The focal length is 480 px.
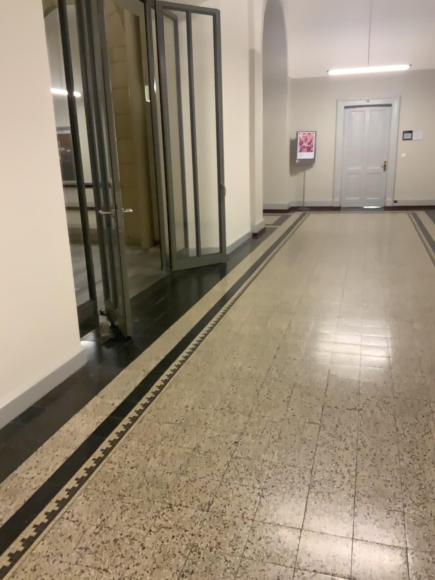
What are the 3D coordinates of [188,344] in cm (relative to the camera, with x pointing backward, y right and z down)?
(-387, -23, 49)

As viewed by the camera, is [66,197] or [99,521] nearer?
[99,521]

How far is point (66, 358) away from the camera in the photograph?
10.9 ft

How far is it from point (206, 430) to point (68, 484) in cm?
77

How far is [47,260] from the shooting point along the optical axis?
10.1 feet

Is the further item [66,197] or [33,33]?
[66,197]

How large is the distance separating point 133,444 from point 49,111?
208 cm

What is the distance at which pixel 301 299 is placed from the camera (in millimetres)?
4871

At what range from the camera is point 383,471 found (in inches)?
90.0

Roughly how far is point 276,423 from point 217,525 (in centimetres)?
82

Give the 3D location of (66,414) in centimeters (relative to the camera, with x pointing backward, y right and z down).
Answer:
(-287, -89, 78)

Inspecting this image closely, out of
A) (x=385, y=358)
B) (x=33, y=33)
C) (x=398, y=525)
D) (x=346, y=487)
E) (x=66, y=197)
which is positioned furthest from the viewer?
(x=66, y=197)

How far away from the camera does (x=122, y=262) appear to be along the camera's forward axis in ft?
12.6

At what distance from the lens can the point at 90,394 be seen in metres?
3.10

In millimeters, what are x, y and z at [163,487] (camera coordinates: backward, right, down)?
(-2232, -246, 937)

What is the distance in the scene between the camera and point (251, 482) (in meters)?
2.24

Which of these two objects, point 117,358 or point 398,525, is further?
point 117,358

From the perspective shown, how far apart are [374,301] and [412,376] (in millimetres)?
1603

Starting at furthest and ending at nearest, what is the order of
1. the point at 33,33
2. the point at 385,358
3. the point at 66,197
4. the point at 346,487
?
the point at 66,197 > the point at 385,358 > the point at 33,33 > the point at 346,487

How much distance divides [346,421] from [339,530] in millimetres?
821

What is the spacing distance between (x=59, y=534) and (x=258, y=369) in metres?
1.75

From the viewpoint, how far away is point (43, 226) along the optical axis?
3016 mm

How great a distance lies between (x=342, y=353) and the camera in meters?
3.60
